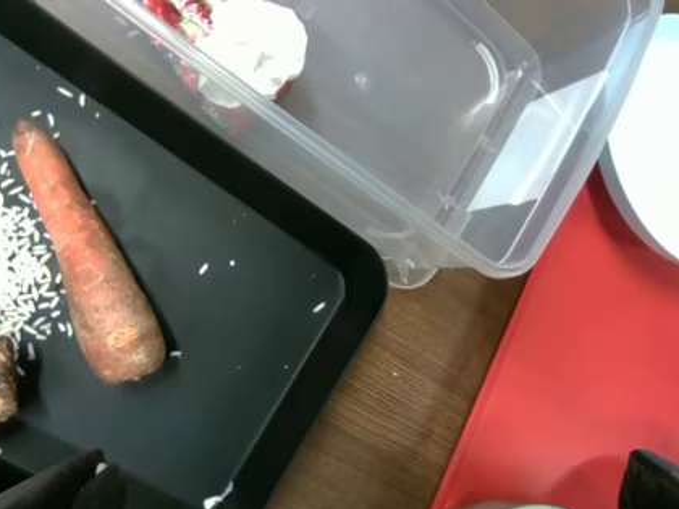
Prompt: If someone blew on the red serving tray at column 629, row 372 from the side facing away from the middle of the photo, which way would it drift in the image, left or right?
Response: Left

Prompt: Would the red serving tray at column 629, row 372 mostly fit inside a crop of the image's right half?
Response: Yes

